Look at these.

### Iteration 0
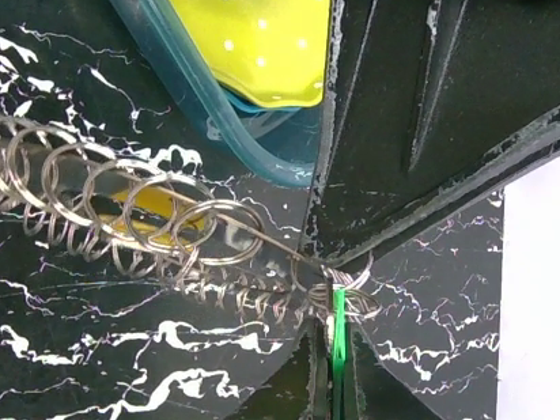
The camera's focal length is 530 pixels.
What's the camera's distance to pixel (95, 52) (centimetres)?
37.7 centimetres

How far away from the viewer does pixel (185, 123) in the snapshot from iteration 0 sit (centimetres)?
41.7 centimetres


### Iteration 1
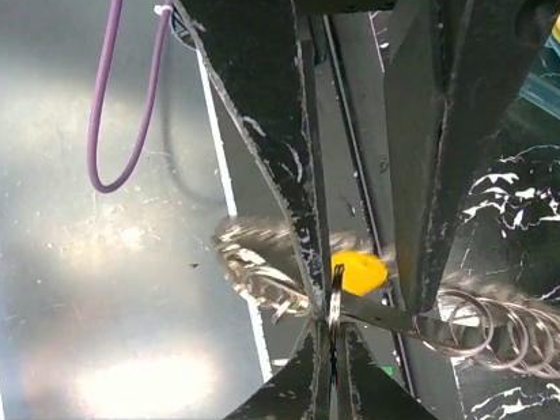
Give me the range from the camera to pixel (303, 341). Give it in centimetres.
11.9 centimetres

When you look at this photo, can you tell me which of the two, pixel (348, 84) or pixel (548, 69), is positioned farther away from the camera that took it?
pixel (348, 84)

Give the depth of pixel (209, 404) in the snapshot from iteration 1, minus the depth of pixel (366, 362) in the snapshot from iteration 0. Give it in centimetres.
40.2 centimetres


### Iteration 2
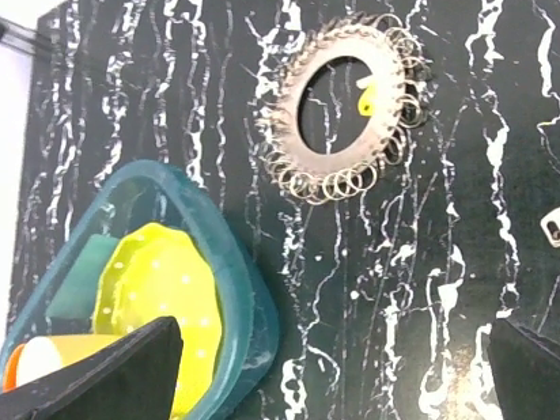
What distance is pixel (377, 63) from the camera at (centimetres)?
44.0 centimetres

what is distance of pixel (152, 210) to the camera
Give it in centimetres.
58.2 centimetres

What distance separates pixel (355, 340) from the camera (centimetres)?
41.1 centimetres

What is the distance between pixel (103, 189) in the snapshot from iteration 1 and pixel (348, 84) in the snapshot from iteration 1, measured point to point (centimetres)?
23.0 centimetres

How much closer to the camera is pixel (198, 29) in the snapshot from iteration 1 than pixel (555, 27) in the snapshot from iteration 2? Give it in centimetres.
27.3 centimetres

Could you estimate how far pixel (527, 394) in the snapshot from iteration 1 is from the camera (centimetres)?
38.8 centimetres

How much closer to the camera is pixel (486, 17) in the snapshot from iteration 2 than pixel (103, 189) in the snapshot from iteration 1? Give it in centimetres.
8.6 centimetres

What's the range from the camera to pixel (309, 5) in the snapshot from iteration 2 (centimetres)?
51.4 centimetres

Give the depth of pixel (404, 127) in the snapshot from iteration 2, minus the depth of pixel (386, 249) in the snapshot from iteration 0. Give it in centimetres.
28.0 centimetres

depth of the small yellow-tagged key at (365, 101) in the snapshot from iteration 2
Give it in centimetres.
44.6 centimetres

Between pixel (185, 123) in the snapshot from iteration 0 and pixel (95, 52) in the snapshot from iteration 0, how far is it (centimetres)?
7.6 centimetres

